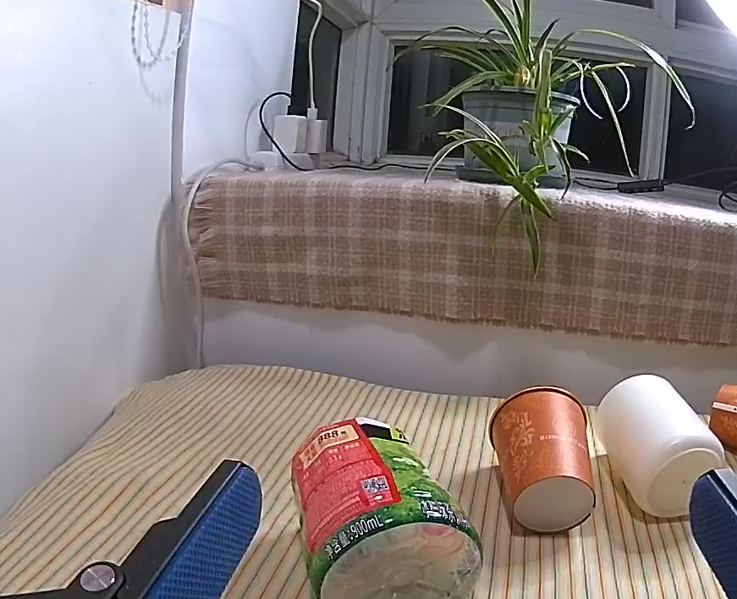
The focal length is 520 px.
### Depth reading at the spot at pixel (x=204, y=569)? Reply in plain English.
About 0.08 m from the camera.

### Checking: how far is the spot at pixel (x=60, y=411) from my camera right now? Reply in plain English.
0.42 m or so.

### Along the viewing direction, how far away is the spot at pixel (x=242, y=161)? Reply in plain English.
Approximately 0.65 m.

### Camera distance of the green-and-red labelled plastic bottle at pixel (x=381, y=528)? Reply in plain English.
0.20 m from the camera.

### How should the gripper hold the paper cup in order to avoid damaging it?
Gently, with light pressure around its sides.

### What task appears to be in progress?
Approaching containers to grasp one.

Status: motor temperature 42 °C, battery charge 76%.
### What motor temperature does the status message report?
The reported motor temperature is 42 °C.

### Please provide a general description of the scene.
Several containers rest on a striped fabric surface, with the two blue-padded jaws of a gripper visible at the lower edges. Behind them, a leafy potted plant stands on a window ledge draped with a plaid cloth. The windows are dark, and chargers and cables lie near the left end of the ledge.

